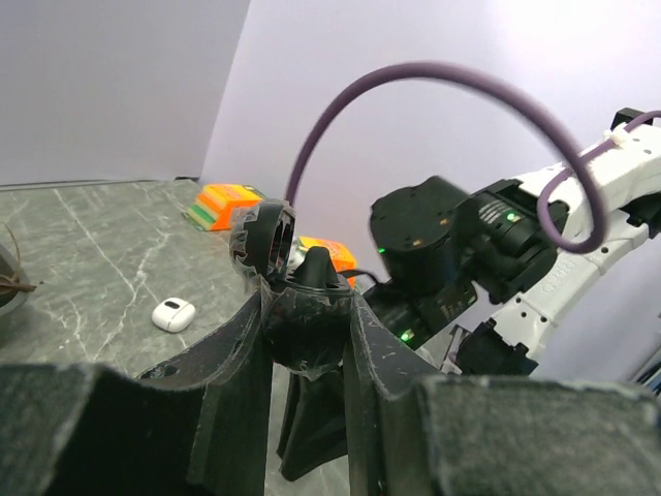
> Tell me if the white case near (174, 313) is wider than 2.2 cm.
yes
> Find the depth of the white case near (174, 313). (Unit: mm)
503 mm
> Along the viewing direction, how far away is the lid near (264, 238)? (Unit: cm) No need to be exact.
10 cm
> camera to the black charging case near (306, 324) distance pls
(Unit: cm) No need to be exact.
11 cm
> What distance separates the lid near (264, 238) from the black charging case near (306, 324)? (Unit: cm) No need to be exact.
3 cm
